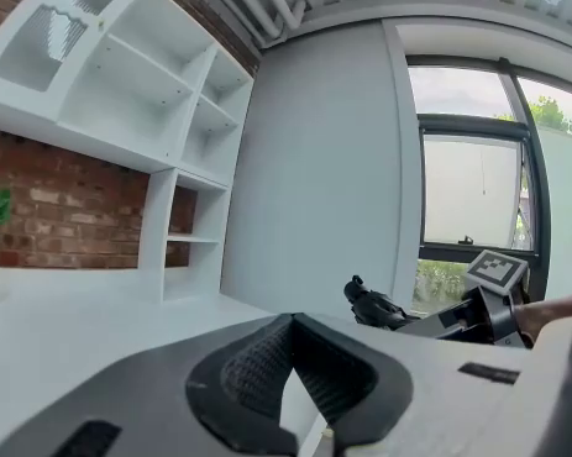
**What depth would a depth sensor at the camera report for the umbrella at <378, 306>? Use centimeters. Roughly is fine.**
27 cm

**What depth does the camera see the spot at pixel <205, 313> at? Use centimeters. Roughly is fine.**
64 cm

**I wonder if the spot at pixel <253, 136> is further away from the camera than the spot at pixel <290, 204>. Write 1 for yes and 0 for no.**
1

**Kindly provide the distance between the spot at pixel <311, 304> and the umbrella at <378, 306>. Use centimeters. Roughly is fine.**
77 cm

